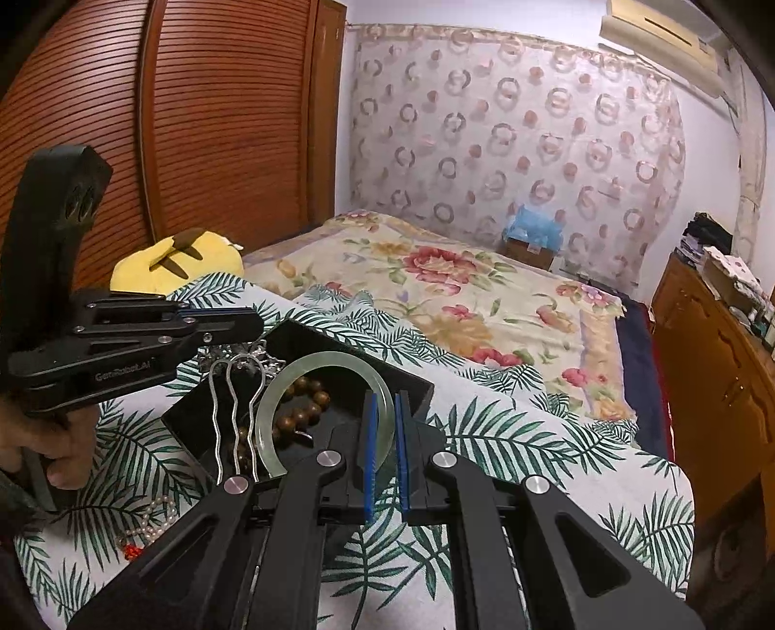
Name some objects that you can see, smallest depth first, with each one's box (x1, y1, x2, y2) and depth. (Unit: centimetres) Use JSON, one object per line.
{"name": "black tray", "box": [162, 320, 434, 490], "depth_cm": 16.3}
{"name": "yellow plush toy", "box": [110, 228, 244, 295], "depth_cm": 55.3}
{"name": "floral bed sheet", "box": [244, 212, 635, 421], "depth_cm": 89.8}
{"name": "cardboard box", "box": [498, 238, 556, 271], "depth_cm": 154.2}
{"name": "blue plastic bag", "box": [504, 205, 563, 252], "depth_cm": 162.9}

